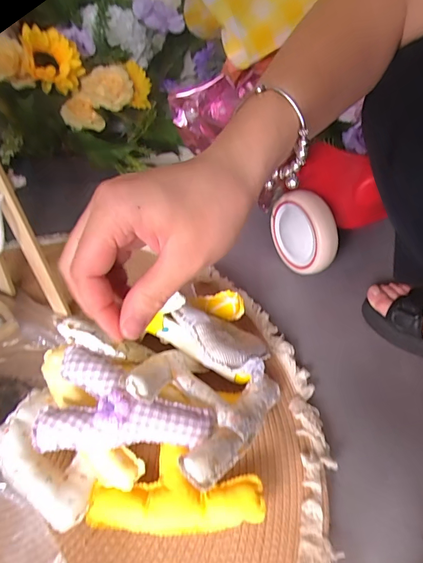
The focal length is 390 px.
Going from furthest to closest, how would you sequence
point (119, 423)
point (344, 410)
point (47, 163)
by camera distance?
point (47, 163)
point (344, 410)
point (119, 423)

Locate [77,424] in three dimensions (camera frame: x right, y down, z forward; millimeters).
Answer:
(-144, 154, 415)

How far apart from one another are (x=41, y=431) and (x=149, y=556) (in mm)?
177

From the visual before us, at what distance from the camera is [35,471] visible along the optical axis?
419 millimetres

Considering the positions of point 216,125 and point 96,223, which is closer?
point 96,223

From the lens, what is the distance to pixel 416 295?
61.6 cm

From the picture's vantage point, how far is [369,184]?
2.013 ft

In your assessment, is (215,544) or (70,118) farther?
(70,118)

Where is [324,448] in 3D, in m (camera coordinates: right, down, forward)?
(0.142, 0.212, 0.486)

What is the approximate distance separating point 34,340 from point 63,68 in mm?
426

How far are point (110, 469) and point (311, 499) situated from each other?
232 millimetres

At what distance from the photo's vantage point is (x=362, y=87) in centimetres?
31.4

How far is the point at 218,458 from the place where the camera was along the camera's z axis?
1.327ft

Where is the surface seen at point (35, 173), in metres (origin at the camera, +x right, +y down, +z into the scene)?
(-0.396, -0.244, 0.866)

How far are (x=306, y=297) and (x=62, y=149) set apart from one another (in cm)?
59.3

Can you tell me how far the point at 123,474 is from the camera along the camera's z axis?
1.404ft

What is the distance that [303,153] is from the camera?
268 mm

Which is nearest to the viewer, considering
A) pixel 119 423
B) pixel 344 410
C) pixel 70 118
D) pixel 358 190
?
pixel 119 423

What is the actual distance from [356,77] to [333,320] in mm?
463

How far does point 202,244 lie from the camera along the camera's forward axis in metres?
0.218

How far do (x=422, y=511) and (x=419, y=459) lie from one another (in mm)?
78

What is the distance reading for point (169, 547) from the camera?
417 mm

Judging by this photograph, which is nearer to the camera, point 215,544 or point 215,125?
point 215,544
